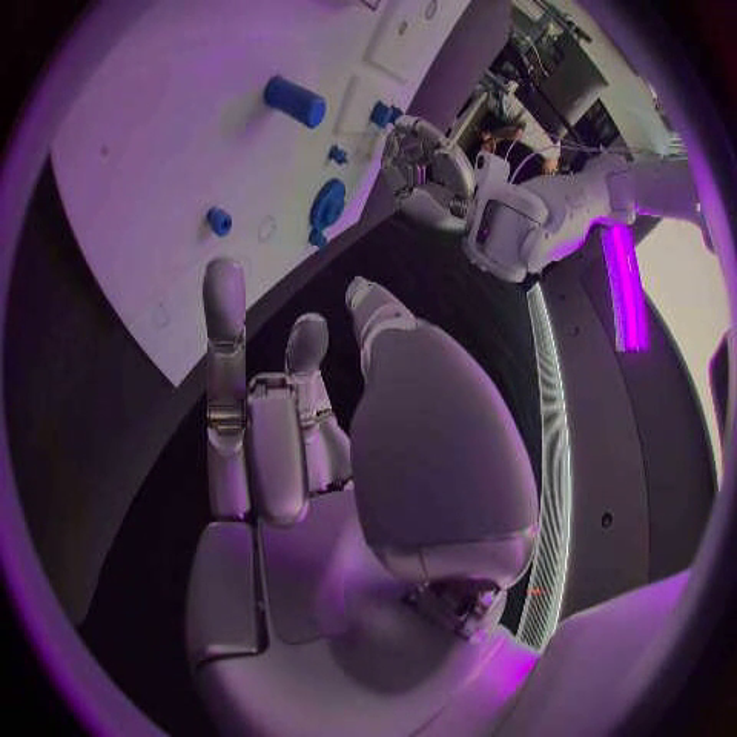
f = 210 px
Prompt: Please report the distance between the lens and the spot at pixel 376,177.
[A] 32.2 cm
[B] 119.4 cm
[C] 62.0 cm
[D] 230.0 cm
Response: A

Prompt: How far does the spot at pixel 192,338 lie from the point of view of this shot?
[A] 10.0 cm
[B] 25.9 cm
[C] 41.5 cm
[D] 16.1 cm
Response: D

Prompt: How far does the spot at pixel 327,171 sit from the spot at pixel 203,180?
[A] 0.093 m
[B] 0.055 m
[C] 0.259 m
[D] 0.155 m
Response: D

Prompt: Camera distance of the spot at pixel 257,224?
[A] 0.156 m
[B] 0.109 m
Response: A

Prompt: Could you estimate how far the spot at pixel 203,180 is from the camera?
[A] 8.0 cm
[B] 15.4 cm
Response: A

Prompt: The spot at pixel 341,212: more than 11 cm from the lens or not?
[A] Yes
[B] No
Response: A

